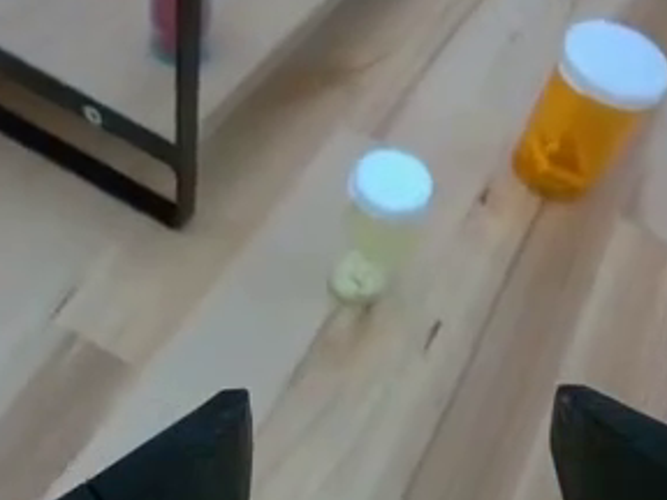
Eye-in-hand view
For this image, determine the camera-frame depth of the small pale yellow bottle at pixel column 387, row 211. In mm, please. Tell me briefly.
I'd estimate 239 millimeters.
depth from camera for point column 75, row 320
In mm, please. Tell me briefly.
Its depth is about 262 millimeters.
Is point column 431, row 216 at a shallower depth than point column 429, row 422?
Nope
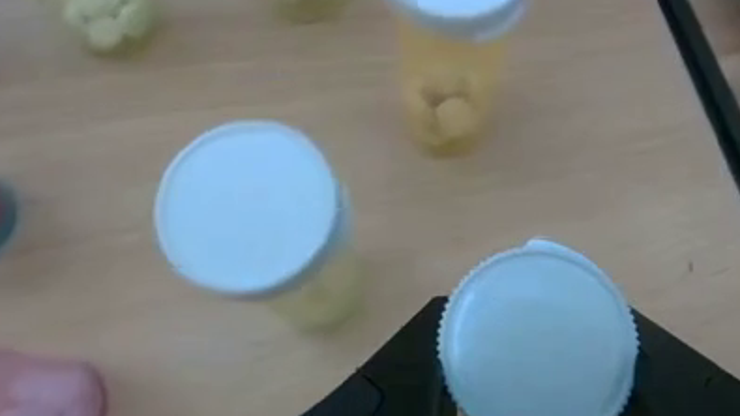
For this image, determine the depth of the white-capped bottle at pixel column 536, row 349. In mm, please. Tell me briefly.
I'd estimate 79 millimeters.
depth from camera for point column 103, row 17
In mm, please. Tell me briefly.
Its depth is about 172 millimeters.
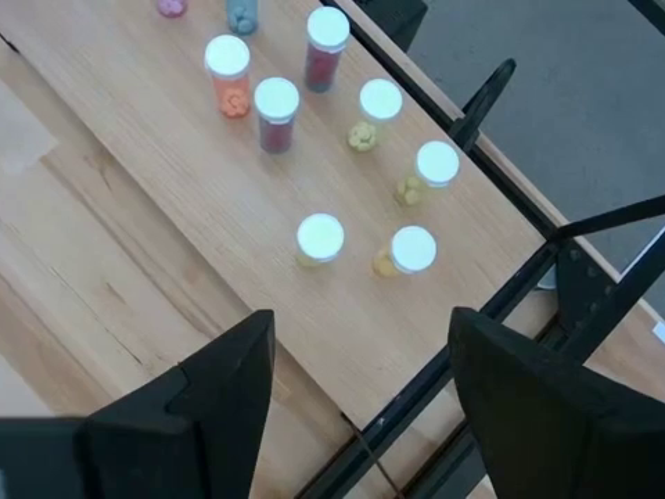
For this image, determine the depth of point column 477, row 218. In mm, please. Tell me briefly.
I'd estimate 335 millimeters.
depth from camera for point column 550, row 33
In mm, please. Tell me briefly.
Its depth is about 1451 millimeters.
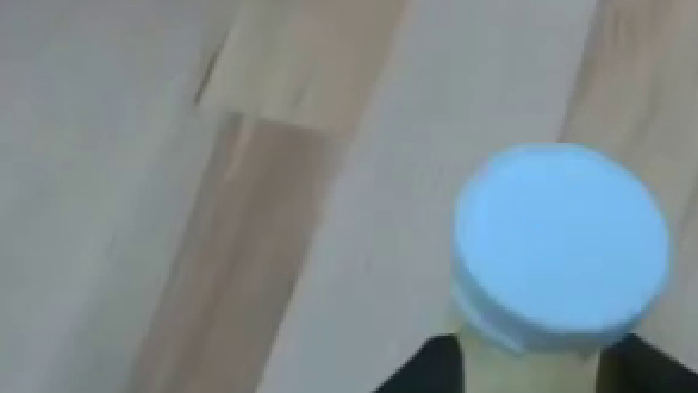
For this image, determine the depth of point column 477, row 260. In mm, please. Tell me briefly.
I'd estimate 91 millimeters.
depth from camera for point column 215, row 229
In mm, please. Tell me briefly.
Its depth is about 171 millimeters.
